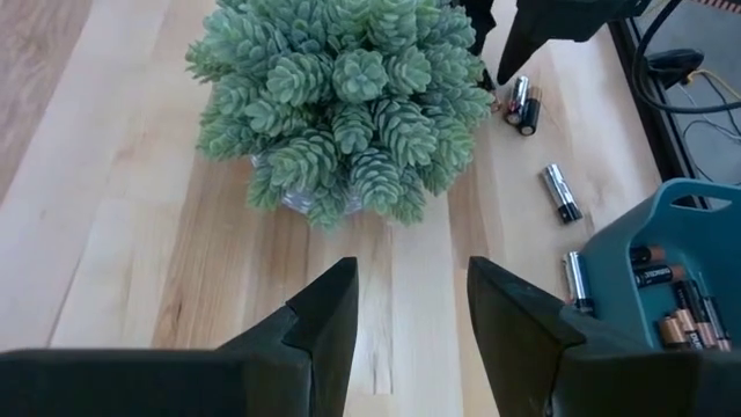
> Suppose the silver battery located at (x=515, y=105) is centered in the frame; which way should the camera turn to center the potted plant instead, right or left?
left
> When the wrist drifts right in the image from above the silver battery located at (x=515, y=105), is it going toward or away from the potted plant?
away from
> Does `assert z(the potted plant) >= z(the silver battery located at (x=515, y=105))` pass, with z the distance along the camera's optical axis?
no
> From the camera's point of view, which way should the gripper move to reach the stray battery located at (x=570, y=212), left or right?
right
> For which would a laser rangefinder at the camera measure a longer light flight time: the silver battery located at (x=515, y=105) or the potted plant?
the silver battery
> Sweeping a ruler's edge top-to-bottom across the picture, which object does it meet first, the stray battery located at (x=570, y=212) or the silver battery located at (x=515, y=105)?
the silver battery
